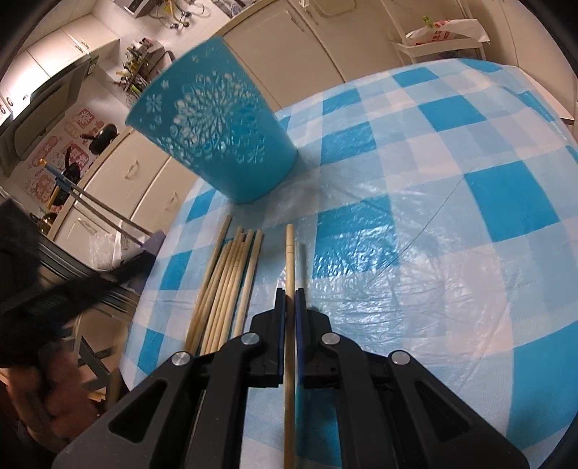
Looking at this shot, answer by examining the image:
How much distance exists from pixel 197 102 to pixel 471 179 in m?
0.21

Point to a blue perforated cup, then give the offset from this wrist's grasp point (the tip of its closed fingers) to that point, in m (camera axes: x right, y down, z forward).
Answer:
(216, 133), offset (-0.064, -0.129, 0.037)

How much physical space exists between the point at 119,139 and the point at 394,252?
1492mm

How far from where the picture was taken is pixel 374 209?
14.4 centimetres

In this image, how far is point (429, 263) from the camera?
0.337ft

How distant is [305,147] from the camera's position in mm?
238

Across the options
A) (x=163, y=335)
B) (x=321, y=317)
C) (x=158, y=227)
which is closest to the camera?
(x=321, y=317)

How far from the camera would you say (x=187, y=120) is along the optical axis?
14.8cm

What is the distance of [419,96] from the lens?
176 mm

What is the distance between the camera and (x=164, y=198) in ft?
3.96

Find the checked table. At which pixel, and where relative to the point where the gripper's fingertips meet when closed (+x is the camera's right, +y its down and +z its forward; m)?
(469,188), offset (0.114, -0.071, -0.024)

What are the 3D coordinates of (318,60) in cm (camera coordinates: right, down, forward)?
(13.3, -85.4, 78.5)

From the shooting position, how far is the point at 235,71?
15.0cm

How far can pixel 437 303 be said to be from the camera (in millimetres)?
89

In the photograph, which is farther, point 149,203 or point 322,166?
point 149,203

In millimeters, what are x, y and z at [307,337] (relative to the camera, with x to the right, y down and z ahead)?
(6, 36, 78)

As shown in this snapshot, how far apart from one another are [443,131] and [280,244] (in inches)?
6.82

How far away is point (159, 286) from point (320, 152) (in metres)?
0.27

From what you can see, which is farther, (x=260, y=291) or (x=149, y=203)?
(x=149, y=203)
